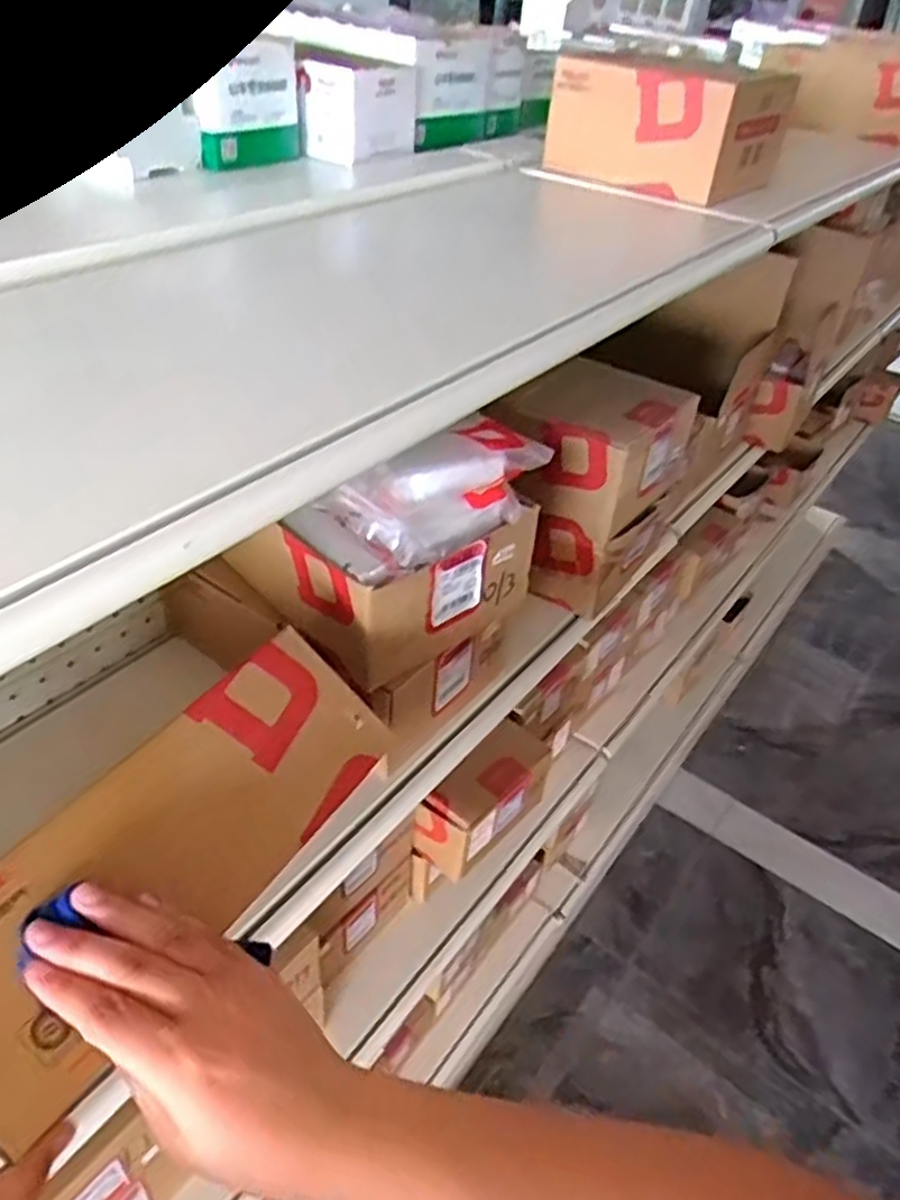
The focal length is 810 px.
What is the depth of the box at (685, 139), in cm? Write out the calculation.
Edge pixels: (548, 111), (782, 145)
Physical size ≈ 23.3 cm
Size in the image = √((782 - 548)² + (145 - 111)²) = 236 px
Distance from the camera = focal length × physical size / size in the image = 810 × 23.3 / 236 = 80.0 cm
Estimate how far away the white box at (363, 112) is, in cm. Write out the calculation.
Edge pixels: (299, 112), (415, 112)
Physical size ≈ 11.4 cm
Size in the image = 415 - 299 = 116 px
Distance from the camera = focal length × physical size / size in the image = 810 × 11.4 / 116 = 79.6 cm
